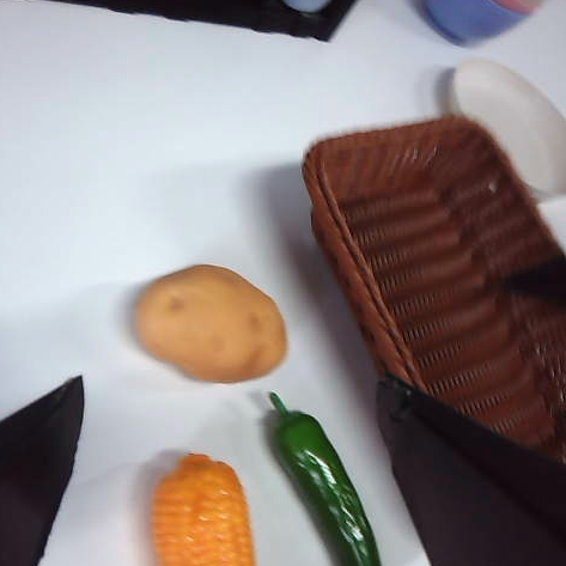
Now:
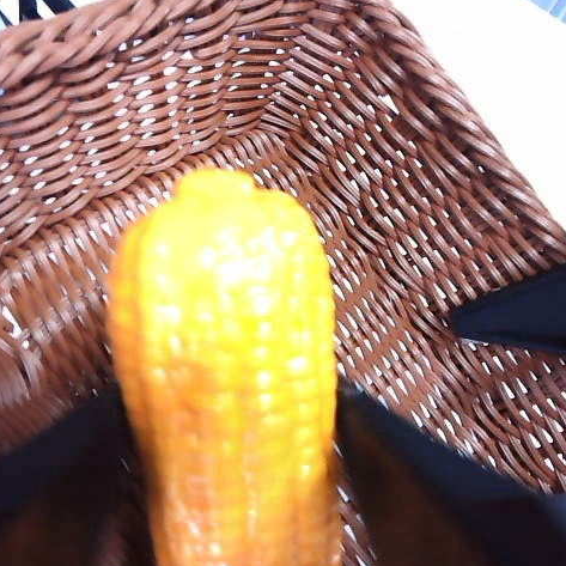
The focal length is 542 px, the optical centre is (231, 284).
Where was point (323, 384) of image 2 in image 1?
moved
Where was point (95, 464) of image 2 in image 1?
on the gripper
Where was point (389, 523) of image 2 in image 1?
on the gripper
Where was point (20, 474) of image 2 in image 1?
on the gripper
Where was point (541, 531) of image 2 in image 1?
on the gripper
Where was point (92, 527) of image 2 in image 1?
on the gripper
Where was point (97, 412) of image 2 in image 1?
on the gripper
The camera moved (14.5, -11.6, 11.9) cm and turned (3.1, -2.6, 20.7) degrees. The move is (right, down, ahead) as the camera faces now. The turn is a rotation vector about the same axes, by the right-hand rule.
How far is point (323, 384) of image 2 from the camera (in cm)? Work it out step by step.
Match in image 1: it moved, so can't triangulate
Depth ≈ 11.4 cm
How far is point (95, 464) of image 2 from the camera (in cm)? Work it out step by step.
Match in image 1: it moves with the camera, so can't triangulate
Depth ≈ 10.9 cm
